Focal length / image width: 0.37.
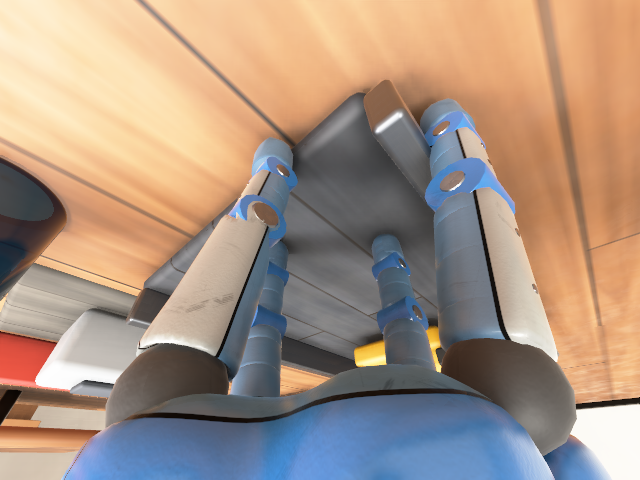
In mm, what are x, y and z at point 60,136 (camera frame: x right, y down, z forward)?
(-134, -53, 133)

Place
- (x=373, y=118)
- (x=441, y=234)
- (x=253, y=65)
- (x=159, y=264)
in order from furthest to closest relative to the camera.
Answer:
(x=159, y=264) > (x=253, y=65) > (x=373, y=118) > (x=441, y=234)

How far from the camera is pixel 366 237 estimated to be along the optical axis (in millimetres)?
174

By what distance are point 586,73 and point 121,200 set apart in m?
0.255

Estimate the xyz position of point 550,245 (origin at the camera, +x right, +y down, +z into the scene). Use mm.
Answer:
(185, 4, 207)

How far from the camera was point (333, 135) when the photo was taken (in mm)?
119

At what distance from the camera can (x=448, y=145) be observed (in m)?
0.085

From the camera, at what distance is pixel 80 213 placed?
0.174m

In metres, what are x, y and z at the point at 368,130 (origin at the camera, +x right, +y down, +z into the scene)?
(0.022, -0.050, 0.117)

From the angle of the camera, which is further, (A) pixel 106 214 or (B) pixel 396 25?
(A) pixel 106 214

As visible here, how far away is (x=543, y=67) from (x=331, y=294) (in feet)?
0.635

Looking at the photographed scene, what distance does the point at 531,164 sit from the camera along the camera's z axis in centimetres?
14.9

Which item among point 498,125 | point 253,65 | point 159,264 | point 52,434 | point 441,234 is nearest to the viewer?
point 441,234

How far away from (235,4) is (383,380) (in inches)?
5.06

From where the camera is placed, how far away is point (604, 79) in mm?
116

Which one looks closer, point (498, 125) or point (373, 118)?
point (373, 118)

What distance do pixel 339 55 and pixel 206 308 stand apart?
4.38 inches

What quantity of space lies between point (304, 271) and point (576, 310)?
0.330m

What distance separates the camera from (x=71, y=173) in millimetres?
150

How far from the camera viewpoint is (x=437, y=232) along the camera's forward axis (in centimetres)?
6.8

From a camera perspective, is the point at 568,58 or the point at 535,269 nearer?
the point at 568,58

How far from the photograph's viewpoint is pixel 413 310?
0.396 feet

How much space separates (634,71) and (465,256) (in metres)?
0.145
